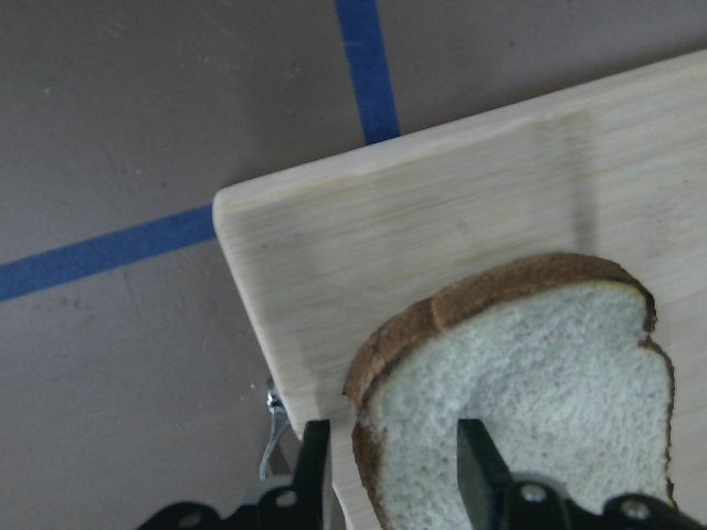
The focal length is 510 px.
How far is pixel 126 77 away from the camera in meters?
0.120

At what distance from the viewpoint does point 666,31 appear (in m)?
0.141

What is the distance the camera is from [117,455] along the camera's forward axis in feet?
0.549

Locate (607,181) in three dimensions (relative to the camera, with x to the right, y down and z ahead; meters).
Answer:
(0.069, -0.022, 0.143)

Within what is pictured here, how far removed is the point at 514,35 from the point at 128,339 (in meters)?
0.137

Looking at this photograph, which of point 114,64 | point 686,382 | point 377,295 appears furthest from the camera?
point 686,382

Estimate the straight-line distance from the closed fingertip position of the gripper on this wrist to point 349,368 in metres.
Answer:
0.032

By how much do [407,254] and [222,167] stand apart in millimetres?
54

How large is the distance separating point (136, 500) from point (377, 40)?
0.169 m

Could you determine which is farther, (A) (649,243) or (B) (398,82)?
(A) (649,243)

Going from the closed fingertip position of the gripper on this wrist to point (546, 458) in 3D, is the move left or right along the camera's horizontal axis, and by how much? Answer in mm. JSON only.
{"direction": "right", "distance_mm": 51}

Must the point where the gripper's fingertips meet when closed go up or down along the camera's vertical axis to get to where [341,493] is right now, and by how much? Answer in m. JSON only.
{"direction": "down", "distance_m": 0.020}

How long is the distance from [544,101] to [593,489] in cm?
13.7

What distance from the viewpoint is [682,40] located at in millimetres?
143

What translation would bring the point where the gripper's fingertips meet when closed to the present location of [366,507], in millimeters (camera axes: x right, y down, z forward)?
(-9, 28, 22)

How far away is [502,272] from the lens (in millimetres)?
145

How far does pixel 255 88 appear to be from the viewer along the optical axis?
127 mm

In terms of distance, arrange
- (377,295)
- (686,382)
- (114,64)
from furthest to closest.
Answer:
(686,382) → (377,295) → (114,64)

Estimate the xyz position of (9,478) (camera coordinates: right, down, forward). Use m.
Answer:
(-0.113, 0.070, 0.163)

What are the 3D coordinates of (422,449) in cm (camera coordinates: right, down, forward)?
(1.9, 5.8, 15.6)

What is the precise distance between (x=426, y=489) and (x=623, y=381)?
0.071 meters

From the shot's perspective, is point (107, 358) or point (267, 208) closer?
point (267, 208)

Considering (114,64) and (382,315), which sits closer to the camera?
(114,64)

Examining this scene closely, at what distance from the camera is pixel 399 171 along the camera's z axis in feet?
0.429

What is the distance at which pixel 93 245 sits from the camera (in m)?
0.136

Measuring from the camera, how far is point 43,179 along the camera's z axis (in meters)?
0.127

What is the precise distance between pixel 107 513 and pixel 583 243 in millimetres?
183
